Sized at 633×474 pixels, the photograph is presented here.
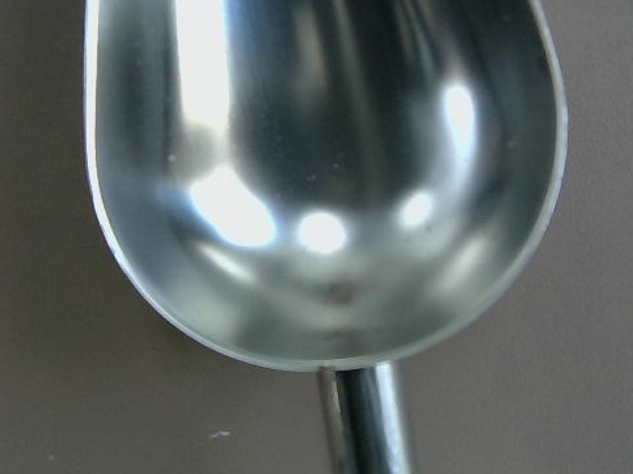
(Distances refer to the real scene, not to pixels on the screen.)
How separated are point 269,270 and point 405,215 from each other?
0.120ft

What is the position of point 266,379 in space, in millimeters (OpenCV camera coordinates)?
(-15, 42, 180)

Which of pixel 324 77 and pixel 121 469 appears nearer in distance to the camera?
pixel 324 77

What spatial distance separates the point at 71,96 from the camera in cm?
16.9

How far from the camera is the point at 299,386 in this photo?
17.9cm

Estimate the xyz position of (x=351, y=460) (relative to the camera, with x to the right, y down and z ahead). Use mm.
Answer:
(10, 63, 173)

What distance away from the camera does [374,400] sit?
0.17m

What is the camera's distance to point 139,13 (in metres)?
0.15

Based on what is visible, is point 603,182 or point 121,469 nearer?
point 603,182

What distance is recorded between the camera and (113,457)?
19.0cm

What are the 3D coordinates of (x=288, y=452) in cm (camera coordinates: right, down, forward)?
(-0.8, 6.4, 18.4)

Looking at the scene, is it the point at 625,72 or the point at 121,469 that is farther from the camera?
the point at 121,469

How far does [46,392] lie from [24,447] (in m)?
0.02

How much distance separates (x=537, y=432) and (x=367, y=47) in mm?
118

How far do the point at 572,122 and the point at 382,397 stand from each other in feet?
0.30

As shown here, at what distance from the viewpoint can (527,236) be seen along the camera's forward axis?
5.87 inches

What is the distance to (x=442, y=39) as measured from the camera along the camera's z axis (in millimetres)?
150

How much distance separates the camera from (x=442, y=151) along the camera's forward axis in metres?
0.15

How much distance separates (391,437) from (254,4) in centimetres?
12.3

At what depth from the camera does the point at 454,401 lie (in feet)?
0.57
